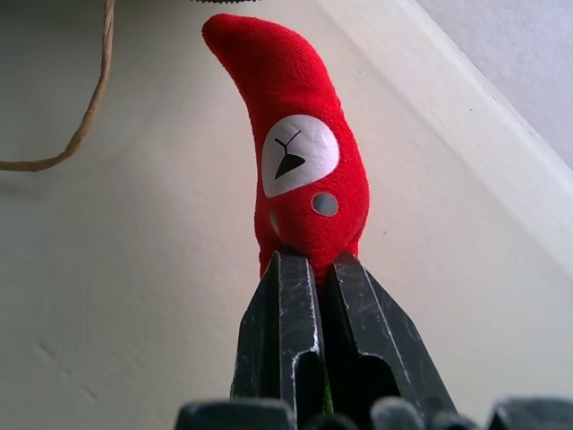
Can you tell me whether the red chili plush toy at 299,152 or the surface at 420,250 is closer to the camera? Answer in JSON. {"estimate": "red chili plush toy at 299,152"}
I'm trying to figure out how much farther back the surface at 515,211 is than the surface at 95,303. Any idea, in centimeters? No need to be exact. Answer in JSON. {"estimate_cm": 6}
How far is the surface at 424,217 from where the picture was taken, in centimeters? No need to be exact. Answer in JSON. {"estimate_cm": 18}
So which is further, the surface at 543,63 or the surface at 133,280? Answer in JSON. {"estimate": "surface at 543,63"}
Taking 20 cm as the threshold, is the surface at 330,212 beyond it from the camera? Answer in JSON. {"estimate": false}
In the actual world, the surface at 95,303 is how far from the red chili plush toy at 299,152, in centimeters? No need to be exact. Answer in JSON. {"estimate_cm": 10}
